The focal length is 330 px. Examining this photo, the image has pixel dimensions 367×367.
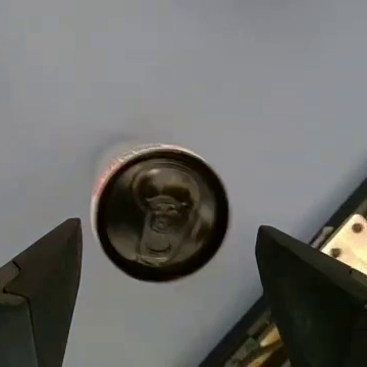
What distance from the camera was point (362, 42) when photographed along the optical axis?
0.300 meters

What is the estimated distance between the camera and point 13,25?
231 millimetres

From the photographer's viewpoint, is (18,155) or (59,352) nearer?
(59,352)

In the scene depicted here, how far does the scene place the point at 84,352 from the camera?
278 mm

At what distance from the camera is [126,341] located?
0.937 feet

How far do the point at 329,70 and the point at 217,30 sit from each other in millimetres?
103

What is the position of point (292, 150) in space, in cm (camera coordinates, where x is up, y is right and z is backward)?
(2.8, 9.2, -29.8)

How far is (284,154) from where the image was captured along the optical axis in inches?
11.69

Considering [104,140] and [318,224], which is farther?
[318,224]

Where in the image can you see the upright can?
[161, 212]

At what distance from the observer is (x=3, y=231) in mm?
249

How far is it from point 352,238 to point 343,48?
15.8 centimetres

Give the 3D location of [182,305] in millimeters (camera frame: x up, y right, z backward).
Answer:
(-107, -2, -293)

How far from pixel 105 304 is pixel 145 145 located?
13.9 centimetres

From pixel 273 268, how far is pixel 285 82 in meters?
0.228

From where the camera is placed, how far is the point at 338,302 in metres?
0.074

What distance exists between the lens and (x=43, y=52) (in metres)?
0.239

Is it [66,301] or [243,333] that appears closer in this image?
[66,301]
